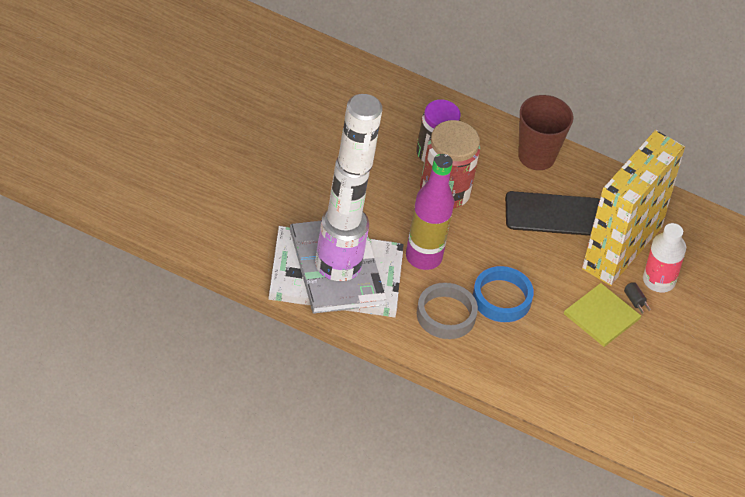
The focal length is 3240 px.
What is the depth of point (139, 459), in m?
5.70
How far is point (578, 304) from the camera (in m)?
5.15
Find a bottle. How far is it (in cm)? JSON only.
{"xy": [431, 217], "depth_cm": 507.3}
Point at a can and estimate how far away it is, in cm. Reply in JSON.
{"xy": [341, 250], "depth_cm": 503.2}
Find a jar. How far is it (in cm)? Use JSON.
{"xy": [461, 154], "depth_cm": 515.9}
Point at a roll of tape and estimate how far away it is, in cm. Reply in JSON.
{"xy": [449, 293], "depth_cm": 513.4}
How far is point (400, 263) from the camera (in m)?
5.15
